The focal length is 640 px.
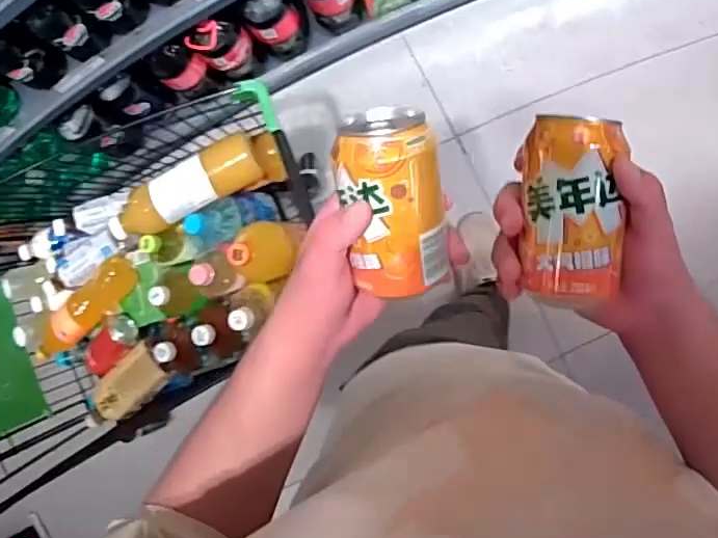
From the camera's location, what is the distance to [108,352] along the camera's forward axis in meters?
1.052

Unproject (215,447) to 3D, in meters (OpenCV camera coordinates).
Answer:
(-0.102, 0.121, 0.424)

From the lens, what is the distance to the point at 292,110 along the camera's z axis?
1603 millimetres

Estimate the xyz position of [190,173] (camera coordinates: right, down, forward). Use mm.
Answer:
(-248, -145, 910)

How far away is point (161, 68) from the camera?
1.265 meters

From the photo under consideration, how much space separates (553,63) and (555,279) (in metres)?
1.378

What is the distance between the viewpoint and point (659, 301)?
1.237ft

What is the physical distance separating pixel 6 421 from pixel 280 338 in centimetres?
84.8

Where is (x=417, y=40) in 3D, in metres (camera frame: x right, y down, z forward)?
(0.135, -0.603, 1.590)

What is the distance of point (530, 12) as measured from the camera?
1.586 meters

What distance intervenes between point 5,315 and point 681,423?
3.589 feet

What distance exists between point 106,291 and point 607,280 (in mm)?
895

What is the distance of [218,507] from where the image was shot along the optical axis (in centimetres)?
42.1

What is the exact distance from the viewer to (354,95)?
1591 mm

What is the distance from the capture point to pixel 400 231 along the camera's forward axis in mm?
382

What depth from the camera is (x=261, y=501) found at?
443mm

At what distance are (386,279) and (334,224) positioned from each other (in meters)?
0.050
